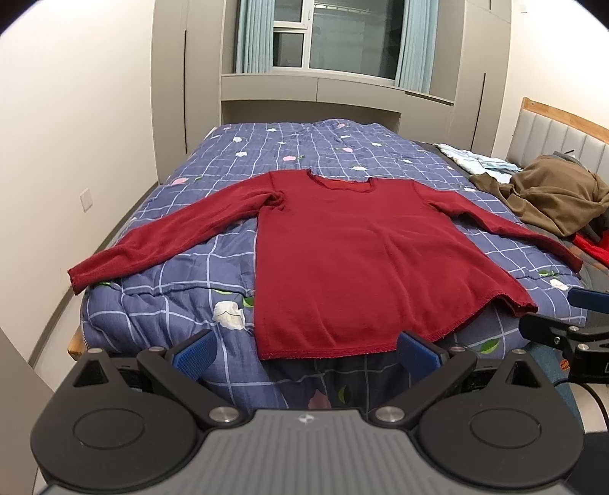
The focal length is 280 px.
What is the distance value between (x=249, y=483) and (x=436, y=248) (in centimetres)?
43.9

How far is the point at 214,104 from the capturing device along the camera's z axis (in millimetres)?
1735

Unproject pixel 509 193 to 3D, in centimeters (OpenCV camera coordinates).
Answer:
(72.3, -25.5, 79.8)

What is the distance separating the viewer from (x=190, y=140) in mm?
1867

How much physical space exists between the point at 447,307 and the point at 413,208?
313mm

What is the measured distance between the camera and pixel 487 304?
0.28 metres

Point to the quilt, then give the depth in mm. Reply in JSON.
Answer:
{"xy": [183, 305], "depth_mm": 312}

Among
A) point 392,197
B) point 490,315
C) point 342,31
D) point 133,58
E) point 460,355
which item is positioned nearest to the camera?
point 460,355

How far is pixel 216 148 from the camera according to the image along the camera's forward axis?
3.136ft

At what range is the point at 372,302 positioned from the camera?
33.8cm

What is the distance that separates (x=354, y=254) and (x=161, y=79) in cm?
208.7

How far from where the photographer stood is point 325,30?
201.0 cm

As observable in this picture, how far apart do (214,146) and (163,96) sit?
1.23m

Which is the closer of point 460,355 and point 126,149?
point 460,355

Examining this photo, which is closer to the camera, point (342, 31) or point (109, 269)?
point (109, 269)

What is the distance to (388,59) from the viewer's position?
2236 millimetres

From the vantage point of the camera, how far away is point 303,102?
1910mm

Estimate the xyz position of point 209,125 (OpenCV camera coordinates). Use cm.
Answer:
(-72.0, -103.0, 182.4)
